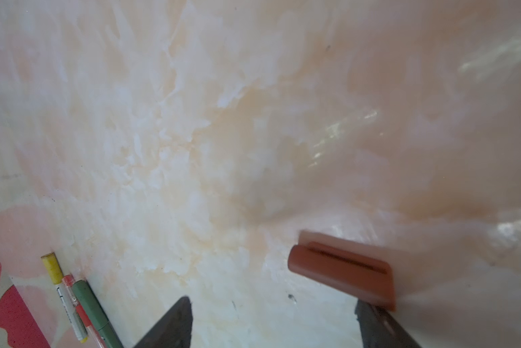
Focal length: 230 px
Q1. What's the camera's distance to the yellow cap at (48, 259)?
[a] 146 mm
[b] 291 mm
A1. b

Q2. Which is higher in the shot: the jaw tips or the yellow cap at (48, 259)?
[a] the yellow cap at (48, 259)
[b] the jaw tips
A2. a

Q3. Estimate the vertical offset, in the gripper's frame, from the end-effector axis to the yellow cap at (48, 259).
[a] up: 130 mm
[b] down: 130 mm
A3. b

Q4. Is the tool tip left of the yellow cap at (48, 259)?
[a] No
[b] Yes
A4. a

